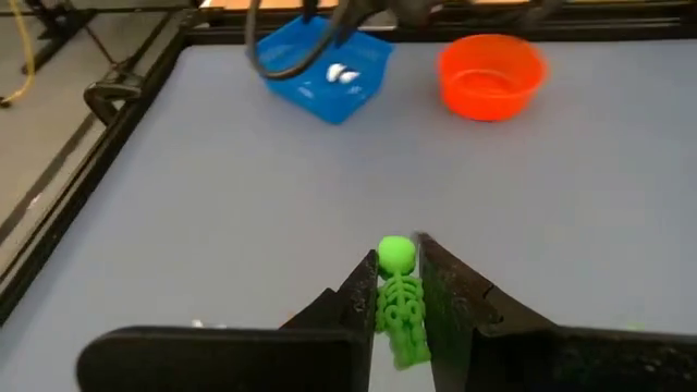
How far apart, point to point, are point (448, 53) and point (468, 74) in cm? Roughly is fine.
Approximately 4 centimetres
checking depth order, point (43, 317) or point (493, 127) nearer the camera?
Point (43, 317)
Estimate the camera's range to point (332, 88). (in cm) Roughly is fine.
Approximately 45 centimetres
Estimate how far from the lens point (627, 154) is. (in cm) Roughly is fine.
Approximately 36 centimetres
Which is nearest the camera out of point (281, 299) and point (468, 74)?
Point (281, 299)
Point (448, 53) — depth in cm? Roughly is fine.
Approximately 42 centimetres
If you stretched a string from point (43, 317) straight to point (281, 299), how long would it be in cm? Roughly is fine.
Approximately 22 centimetres
How far does point (627, 154) sit from point (332, 88) in cm? Roughly is fine.
Approximately 34 centimetres
